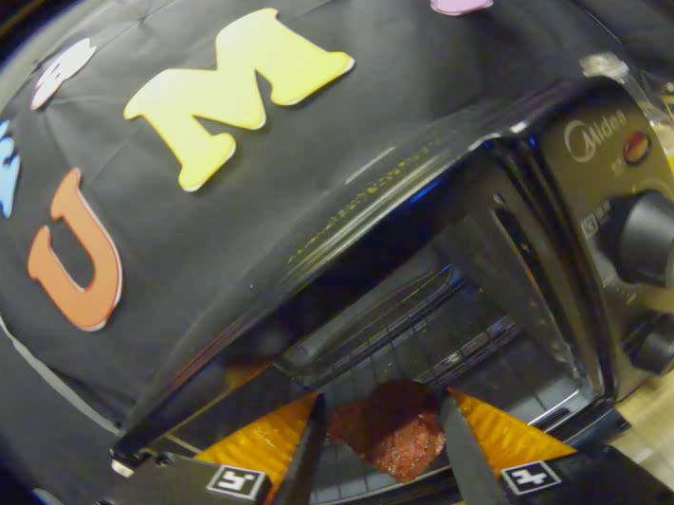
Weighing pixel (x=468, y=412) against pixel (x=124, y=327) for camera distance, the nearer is pixel (x=468, y=412).
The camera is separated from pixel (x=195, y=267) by 47.2 cm.
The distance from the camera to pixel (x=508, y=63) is 38.3 cm.
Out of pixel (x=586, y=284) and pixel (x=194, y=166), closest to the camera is pixel (x=586, y=284).
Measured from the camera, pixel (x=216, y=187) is 45.3 cm away.
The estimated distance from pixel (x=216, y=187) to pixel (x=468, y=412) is 47.3 cm.
